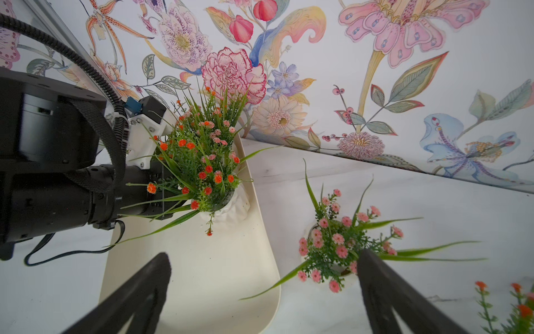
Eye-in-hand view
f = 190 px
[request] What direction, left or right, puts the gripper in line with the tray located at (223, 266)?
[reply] Easy: left.
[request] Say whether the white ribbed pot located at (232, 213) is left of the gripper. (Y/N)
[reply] Y
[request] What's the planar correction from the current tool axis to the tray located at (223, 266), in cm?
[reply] You'd move 6.9 centimetres left and 22.1 centimetres down.
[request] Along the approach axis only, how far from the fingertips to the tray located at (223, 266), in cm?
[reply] 15.8 centimetres from the fingertips.
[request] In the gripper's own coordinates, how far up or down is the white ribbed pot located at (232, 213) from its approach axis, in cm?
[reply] Go 13.3 centimetres down.
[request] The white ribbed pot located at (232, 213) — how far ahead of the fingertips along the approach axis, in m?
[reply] It's 0.187 metres.
